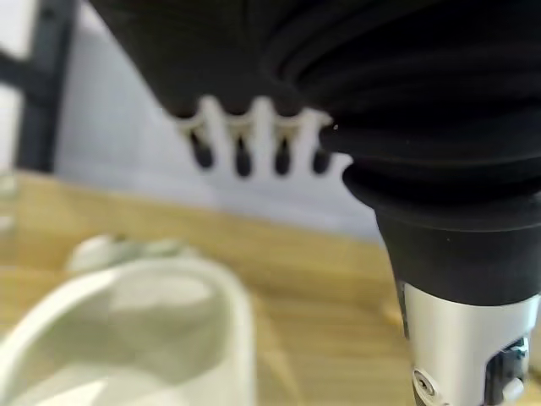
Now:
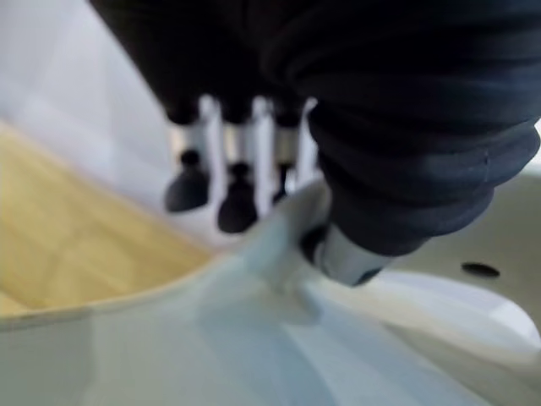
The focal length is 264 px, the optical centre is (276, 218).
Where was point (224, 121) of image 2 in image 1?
[314, 172]
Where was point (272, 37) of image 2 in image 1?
on the gripper
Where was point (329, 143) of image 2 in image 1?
on the gripper
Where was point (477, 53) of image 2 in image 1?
on the gripper
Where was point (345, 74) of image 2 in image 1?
on the gripper
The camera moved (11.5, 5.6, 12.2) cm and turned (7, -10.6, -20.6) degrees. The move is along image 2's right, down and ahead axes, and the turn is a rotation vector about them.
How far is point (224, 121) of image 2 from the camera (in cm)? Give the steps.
Same point in image 1: (314, 172)
Lens distortion: small
With the camera's turn undone = (314, 172) rotated by (-7, 10.6, 20.6) degrees = (373, 228)
Disparity in x = 373 - 224 = 149 px
Pixels from centre = 373 - 276 = 97 px
Depth = (focal length * move right - pixels from centre * move ahead) / disparity = (264 * 11.5 - 97 * 12.2) / 149 = (3036 - 1183.4) / 149 = 1852.6 / 149 = 12.4 cm
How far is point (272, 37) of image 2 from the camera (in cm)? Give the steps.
Same point in image 1: it moves with the camera, so can't triangulate
Estimated depth ~ 6.2 cm
